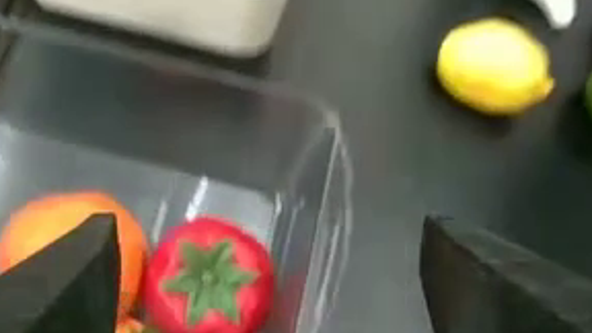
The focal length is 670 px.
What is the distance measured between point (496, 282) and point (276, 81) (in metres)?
0.373

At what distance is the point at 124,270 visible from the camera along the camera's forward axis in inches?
12.79

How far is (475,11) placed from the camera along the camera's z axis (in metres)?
0.492

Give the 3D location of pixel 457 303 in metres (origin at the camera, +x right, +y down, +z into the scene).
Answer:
(0.022, 0.019, 0.097)

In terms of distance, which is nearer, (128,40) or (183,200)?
(183,200)

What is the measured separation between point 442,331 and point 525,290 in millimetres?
24

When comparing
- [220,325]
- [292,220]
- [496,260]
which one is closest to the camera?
[496,260]

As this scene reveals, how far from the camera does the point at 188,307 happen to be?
32.1 cm

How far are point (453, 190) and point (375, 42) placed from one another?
0.380ft

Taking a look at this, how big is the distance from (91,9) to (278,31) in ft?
0.424

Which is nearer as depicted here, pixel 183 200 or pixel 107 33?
pixel 183 200

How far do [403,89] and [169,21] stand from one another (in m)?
0.163

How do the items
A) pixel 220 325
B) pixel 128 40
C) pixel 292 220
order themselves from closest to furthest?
pixel 220 325, pixel 292 220, pixel 128 40

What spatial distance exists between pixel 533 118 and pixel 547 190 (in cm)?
5.1

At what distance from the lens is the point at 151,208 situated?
39.9 centimetres

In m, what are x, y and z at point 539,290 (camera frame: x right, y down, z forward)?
(0.028, 0.014, 0.081)

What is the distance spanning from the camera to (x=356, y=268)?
1.330 feet

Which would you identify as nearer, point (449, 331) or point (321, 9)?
point (449, 331)

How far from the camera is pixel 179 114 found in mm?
427

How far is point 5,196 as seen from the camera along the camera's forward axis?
0.388 metres

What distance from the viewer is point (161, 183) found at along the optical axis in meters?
0.406

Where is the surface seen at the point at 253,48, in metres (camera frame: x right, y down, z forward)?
(-0.029, -0.079, 0.441)

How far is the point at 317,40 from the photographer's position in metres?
0.464
